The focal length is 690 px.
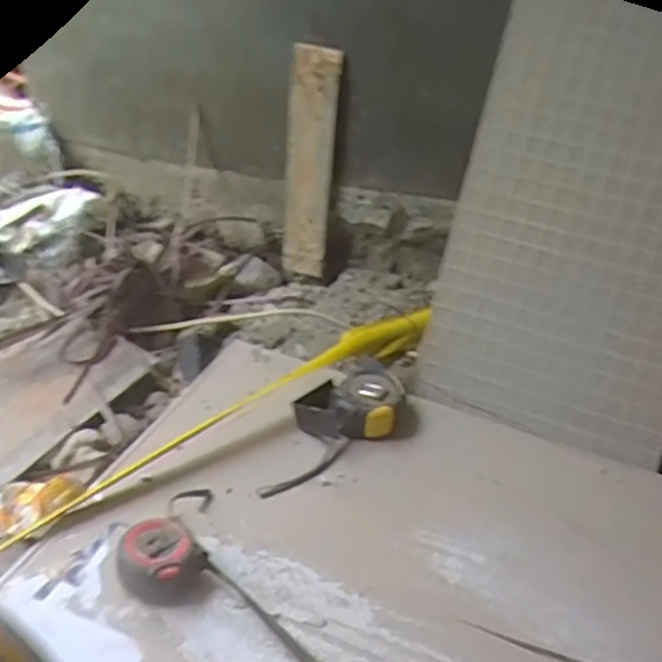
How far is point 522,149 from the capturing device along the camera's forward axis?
2.630 ft

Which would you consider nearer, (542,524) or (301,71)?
(542,524)

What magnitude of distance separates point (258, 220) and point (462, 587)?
70.9cm

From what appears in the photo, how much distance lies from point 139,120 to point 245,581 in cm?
82.1

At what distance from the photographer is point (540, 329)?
2.632 feet

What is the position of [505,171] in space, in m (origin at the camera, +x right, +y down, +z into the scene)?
(0.204, -0.187, 0.804)

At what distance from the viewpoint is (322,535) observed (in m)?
0.621

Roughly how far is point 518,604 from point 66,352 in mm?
644

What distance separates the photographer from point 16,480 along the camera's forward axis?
0.766 meters

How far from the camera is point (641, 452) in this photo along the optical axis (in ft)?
2.525

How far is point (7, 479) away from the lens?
2.570 ft

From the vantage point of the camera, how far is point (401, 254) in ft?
3.477

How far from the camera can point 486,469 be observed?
714 mm

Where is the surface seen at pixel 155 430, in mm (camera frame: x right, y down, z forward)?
(-193, 109, 754)

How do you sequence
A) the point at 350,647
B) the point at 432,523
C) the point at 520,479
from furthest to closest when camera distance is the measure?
the point at 520,479, the point at 432,523, the point at 350,647

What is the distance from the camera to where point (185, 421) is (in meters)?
0.754

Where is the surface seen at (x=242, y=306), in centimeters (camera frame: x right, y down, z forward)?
(-13.5, -3.8, 104.0)

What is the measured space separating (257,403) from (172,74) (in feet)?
1.897

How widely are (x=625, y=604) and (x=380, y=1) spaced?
2.403 ft

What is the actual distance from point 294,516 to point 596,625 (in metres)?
0.272

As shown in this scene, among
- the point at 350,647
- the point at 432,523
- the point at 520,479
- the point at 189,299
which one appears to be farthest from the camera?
the point at 189,299

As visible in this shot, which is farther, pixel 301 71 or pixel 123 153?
pixel 123 153
